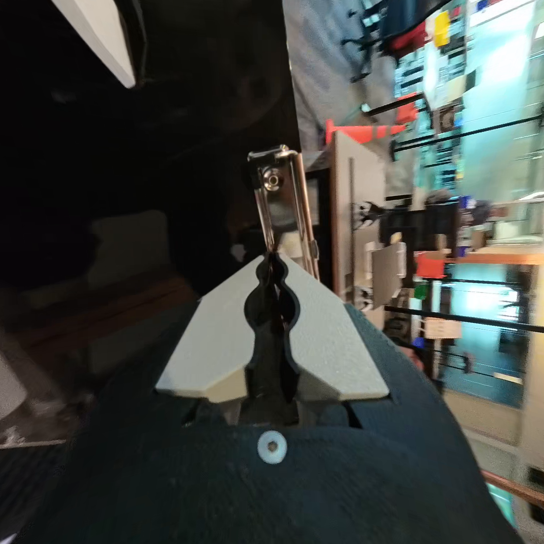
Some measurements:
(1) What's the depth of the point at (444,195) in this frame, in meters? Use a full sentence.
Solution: The distance from the camera to the point at (444,195) is 4.762 meters.
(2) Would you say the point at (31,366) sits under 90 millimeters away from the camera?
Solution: nope
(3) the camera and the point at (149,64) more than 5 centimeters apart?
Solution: yep
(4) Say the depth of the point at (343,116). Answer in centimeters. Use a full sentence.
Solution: In camera coordinates, the point at (343,116) has a depth of 296.3 centimeters.
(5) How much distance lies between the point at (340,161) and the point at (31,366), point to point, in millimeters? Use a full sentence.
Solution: The distance of the point at (340,161) from the point at (31,366) is about 1282 millimeters.
